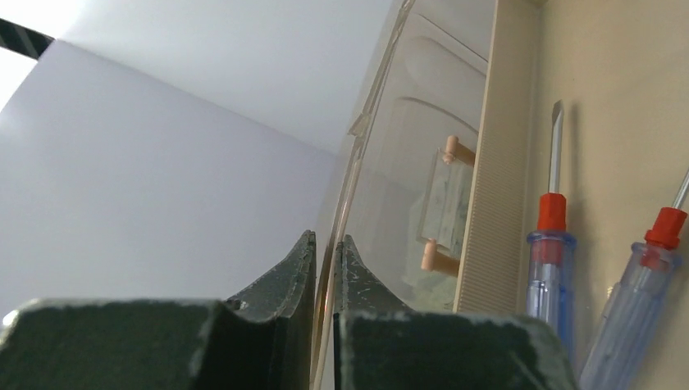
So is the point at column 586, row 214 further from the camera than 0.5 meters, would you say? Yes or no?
No.
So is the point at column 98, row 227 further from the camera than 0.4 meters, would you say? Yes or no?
Yes.
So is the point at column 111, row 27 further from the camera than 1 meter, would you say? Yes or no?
No.
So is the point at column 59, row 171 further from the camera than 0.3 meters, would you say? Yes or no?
Yes.
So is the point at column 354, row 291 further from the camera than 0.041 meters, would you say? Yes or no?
Yes.
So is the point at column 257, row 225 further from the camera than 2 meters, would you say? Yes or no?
No.
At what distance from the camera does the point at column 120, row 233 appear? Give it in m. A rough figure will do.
0.64
